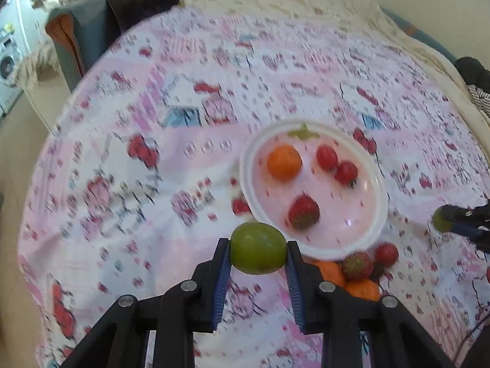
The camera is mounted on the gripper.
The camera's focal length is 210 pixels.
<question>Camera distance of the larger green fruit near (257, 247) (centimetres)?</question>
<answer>Looks like 10.6 cm.</answer>
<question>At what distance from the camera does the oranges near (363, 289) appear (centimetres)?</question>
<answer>Somewhere near 17.1 cm.</answer>
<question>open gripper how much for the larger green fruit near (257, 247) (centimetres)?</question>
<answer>3.0 cm, roughly.</answer>
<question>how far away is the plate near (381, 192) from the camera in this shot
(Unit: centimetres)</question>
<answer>About 25.6 cm from the camera.</answer>
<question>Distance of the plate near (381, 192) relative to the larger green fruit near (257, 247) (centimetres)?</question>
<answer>Approximately 22.9 cm.</answer>
